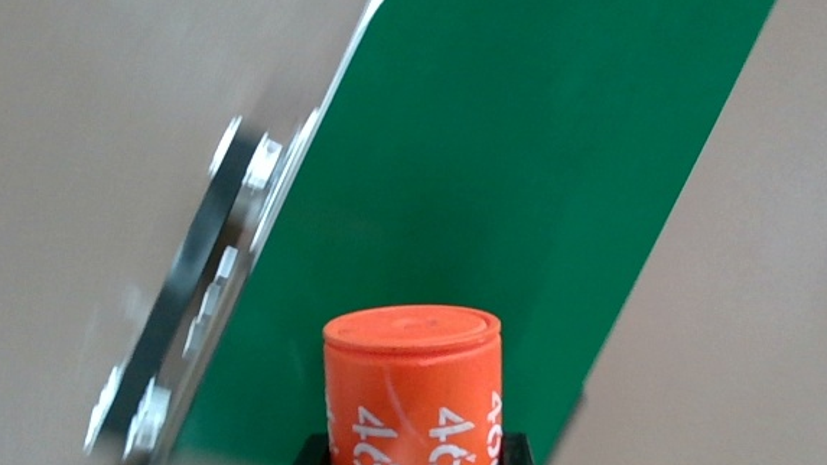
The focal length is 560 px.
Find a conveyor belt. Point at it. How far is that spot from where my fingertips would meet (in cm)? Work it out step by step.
Where the fingertips would meet: at (418, 463), depth ~ 16.4 cm
Conveyor belt: at (565, 145), depth ~ 22.2 cm
Forward = object depth - fingertip depth = 22.2 - 16.4 = 5.8 cm
Right of the fingertips ~ 5.5 cm
Down from the fingertips ~ -10.5 cm
Straight-line distance = sqrt(forward**2 + right**2 + down**2) = sqrt(5.8**2 + 5.5**2 + (-10.5)**2) = 13.2 cm
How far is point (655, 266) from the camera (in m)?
0.334
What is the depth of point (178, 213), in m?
0.250
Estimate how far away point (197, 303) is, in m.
0.209
